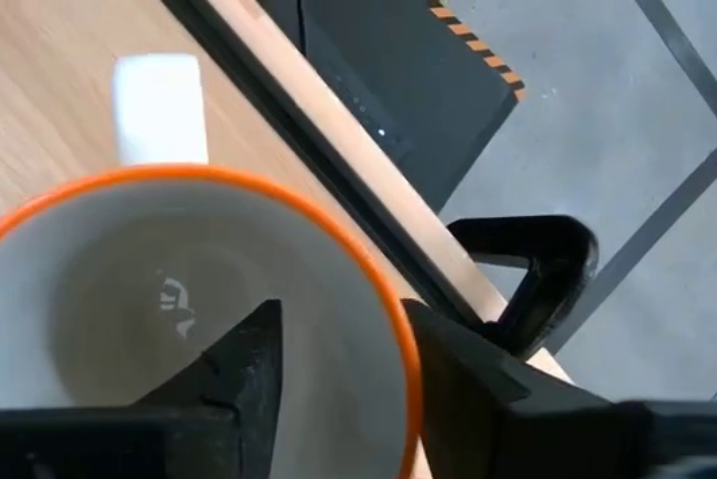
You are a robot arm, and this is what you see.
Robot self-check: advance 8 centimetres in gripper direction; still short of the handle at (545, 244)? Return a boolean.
true
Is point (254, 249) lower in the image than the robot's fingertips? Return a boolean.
false
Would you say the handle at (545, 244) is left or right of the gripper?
right
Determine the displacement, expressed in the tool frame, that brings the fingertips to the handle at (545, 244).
right 11.6 centimetres; down 2.4 centimetres; forward 11.6 centimetres
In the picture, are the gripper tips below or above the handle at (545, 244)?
below
